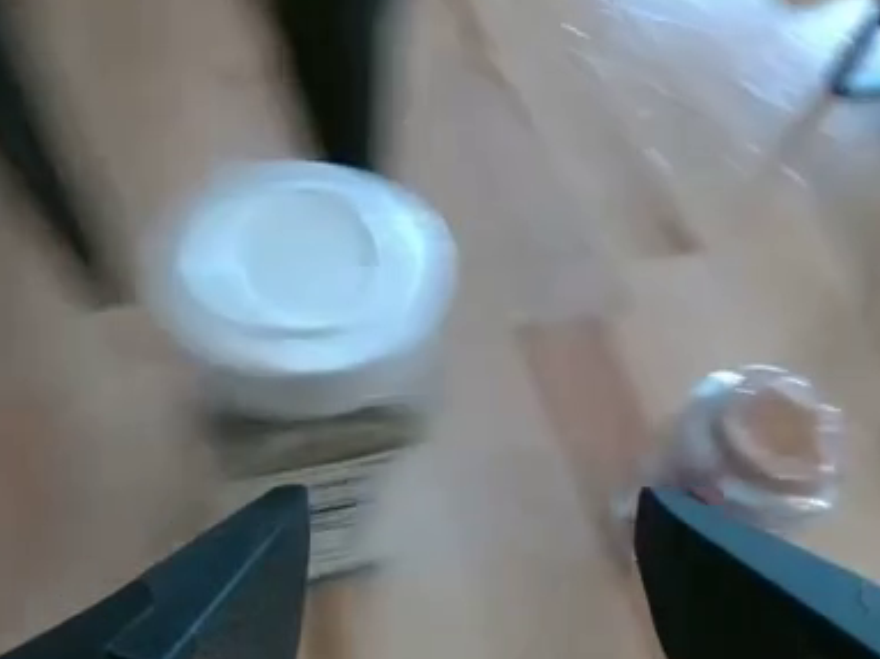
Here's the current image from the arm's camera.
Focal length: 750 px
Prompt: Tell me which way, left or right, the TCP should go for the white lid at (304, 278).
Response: Left

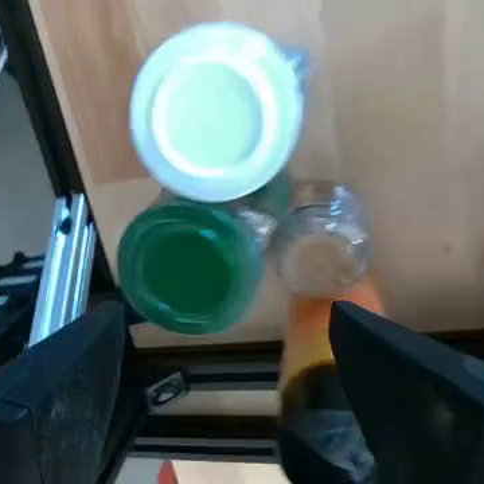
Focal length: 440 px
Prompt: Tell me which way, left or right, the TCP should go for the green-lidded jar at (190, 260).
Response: Left

